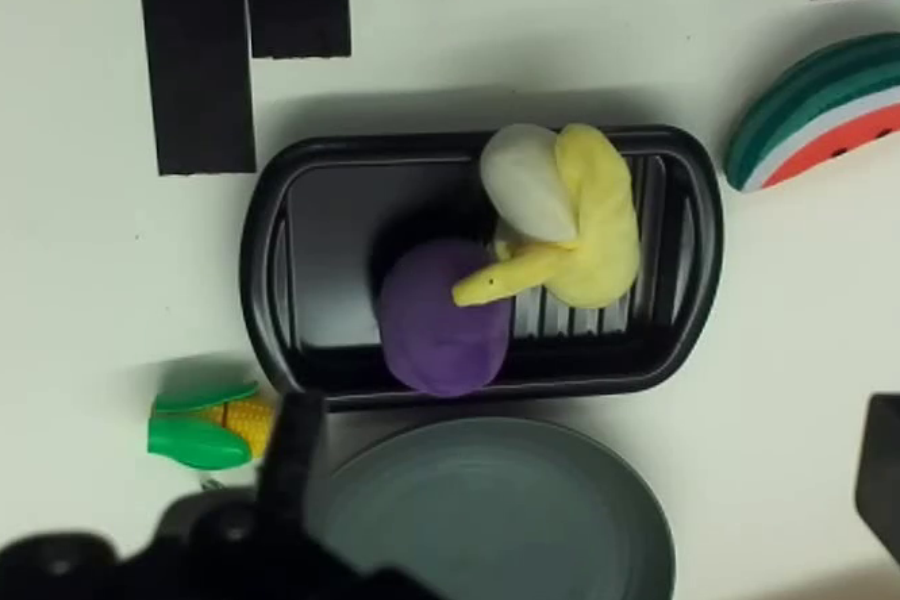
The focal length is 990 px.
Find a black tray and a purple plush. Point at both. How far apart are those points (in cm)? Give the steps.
Black tray: pixel (361, 196), depth ≈ 51.5 cm
Purple plush: pixel (445, 341), depth ≈ 48.7 cm
Offset across the image ≈ 8.5 cm
Depth offset = 51.5 − 48.7 = 2.8 cm
Straight-line distance = √(offset across the image² + depth offset²) = √(8.5² + 2.8²) = 8.9 cm
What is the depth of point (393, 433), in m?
0.55
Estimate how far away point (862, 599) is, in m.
0.68
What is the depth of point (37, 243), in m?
0.52
